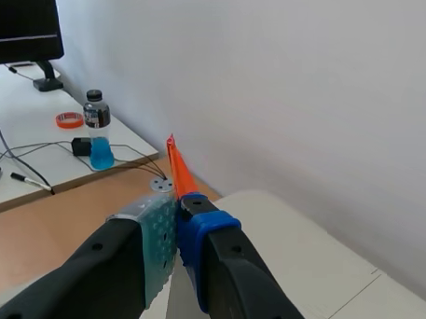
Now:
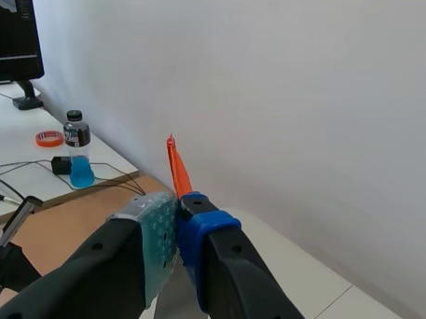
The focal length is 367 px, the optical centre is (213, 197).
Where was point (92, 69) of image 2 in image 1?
[112, 49]
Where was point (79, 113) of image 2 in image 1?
[99, 93]
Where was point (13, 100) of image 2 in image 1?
[33, 81]
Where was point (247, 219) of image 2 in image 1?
[271, 202]
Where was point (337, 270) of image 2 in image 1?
[364, 256]
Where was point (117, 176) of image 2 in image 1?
[137, 158]
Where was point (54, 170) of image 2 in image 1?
[74, 151]
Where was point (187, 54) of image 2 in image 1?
[210, 31]
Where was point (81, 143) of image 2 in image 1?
[101, 124]
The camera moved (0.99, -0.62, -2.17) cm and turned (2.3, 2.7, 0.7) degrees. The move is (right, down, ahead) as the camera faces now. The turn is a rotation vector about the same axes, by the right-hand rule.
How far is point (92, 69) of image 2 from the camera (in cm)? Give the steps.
In image 1: (112, 49)
Lens distortion: small
Corrected for the turn = (112, 49) rotated by (-2.3, -2.7, -0.7) degrees = (93, 65)
Parallax in y = 65 − 69 = -4 px, too small to triangulate
Depth by eye ≈ 123.6 cm
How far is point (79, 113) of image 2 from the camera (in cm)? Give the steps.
In image 1: (99, 93)
Lens distortion: small
Corrected for the turn = (99, 93) rotated by (-2.3, -2.7, -0.7) degrees = (80, 109)
Parallax in y = 109 − 113 = -4 px, too small to triangulate
Depth by eye ≈ 98.9 cm
